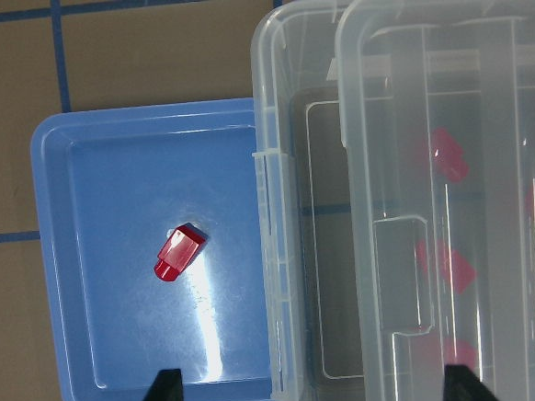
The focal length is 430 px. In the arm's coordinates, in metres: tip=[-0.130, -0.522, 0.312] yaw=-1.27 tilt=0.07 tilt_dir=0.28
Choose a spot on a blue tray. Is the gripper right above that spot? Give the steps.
Blue tray: at (124, 175)
Going straight down, the gripper lands at: (295, 291)
Gap right in the image ≈ -0.180 m
Gap up in the image ≈ 0.100 m
Image right, in the arm's axes = (cos(yaw), sin(yaw)) = (cos(-1.27), sin(-1.27)) = (0.296, -0.955)
Image up, in the arm's axes = (-sin(yaw), cos(yaw)) = (0.955, 0.296)
Move = gap right · image right + gap up · image up = -0.180 · (0.296, -0.955) + 0.100 · (0.955, 0.296) = (0.042, 0.202) m
Goal = tip + move = (-0.130, -0.522) + (0.042, 0.202) = (-0.088, -0.320) m
Length of the move = √(0.042² + 0.202²) = 0.206 m
Lined up (within 0.02 m)? 0.206 ≥ 0.02, so no
